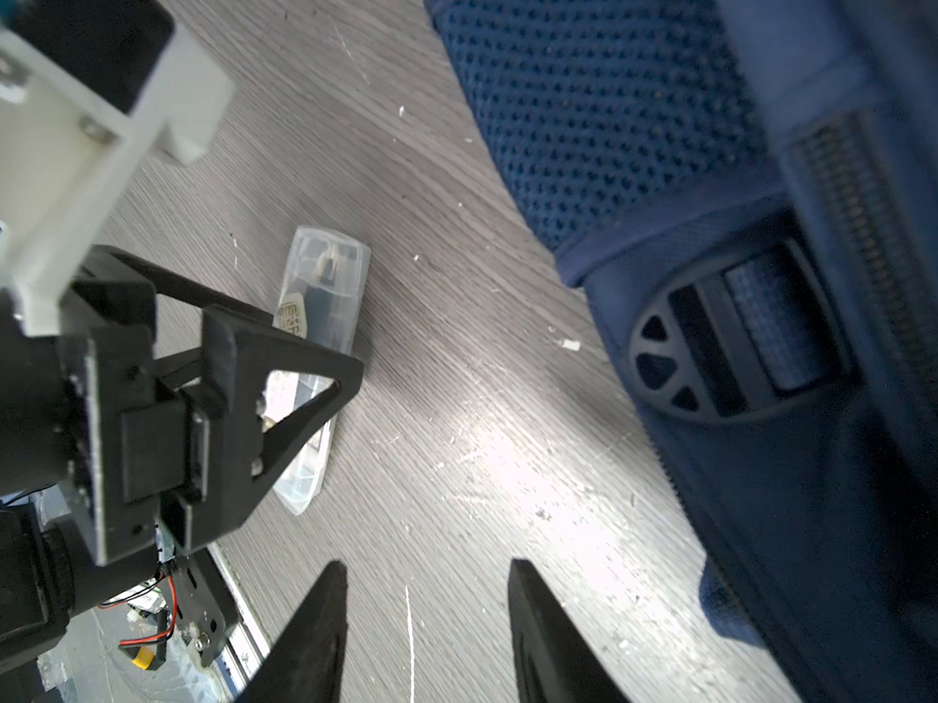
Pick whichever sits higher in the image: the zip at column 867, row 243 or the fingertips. the zip at column 867, row 243
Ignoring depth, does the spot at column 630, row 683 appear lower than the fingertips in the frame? yes
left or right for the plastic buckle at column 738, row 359 right
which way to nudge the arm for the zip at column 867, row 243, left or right right
